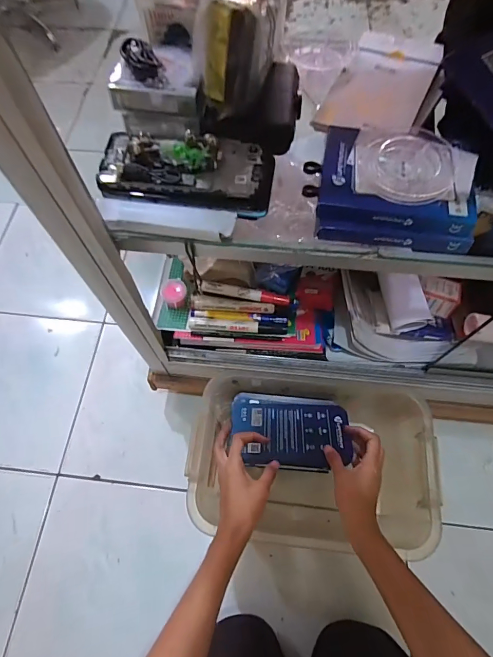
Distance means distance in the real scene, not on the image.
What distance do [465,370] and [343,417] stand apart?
18.9 cm

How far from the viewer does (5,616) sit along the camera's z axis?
580mm

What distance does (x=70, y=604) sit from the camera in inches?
23.01

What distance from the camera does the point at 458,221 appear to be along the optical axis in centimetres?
32.1

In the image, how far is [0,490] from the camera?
65.4 cm

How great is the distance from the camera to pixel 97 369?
75.3cm

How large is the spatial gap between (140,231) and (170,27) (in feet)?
0.807

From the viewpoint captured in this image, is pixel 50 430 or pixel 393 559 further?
pixel 50 430

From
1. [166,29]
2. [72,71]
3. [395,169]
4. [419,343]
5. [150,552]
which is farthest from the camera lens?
[72,71]

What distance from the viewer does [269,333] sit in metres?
0.551

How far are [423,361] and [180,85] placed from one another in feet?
1.513

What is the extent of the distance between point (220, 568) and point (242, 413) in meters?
0.211

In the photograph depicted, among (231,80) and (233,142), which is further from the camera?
(233,142)

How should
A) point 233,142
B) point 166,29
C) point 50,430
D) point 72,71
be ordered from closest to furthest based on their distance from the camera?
point 233,142, point 166,29, point 50,430, point 72,71

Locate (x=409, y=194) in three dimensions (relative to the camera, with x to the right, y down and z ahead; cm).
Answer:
(14.0, -11.6, 32.6)

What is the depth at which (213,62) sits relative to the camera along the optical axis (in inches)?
13.20

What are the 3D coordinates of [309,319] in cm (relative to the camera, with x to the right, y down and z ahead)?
(9.7, -1.4, 58.2)

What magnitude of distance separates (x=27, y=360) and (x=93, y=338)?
13.3cm

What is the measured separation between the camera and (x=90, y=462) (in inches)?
26.75

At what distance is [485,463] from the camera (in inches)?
26.20

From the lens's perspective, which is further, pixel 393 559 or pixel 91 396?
pixel 91 396

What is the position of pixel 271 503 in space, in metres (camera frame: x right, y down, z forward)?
(0.043, 0.298, 0.645)

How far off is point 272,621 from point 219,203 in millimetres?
605
